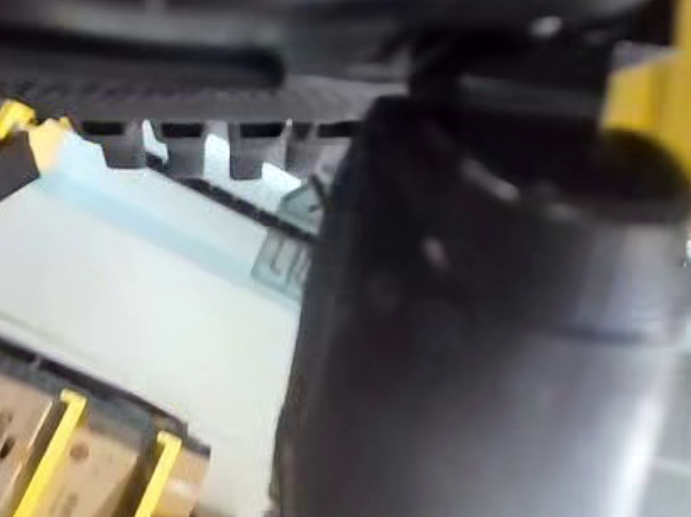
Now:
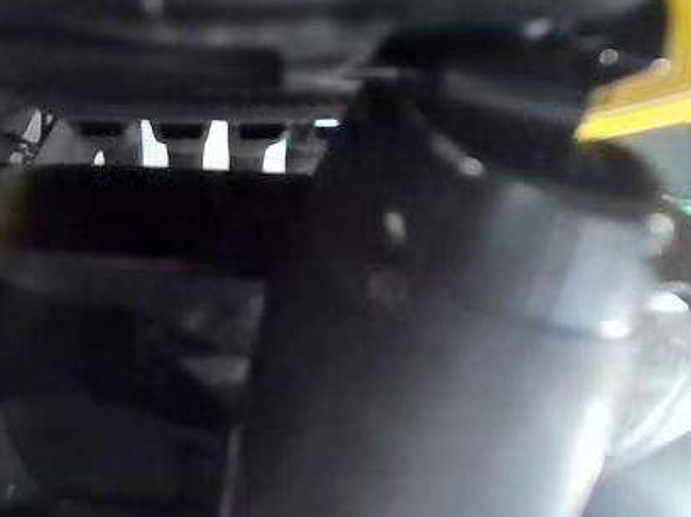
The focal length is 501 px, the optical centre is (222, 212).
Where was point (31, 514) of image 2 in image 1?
out of view
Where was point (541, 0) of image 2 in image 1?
on the gripper
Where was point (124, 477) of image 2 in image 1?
out of view
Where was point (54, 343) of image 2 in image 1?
out of view
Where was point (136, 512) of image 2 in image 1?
out of view
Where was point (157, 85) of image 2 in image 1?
on the gripper
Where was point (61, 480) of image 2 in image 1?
out of view
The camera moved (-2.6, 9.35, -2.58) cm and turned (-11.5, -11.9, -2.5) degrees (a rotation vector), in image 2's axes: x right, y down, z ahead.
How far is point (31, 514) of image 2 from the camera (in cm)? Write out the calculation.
Match in image 1: out of view, so can't triangulate
Estimated depth ≈ 12.4 cm
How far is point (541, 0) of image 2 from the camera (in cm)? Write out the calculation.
Match in image 1: it moves with the camera, so can't triangulate
Estimated depth ≈ 4.6 cm
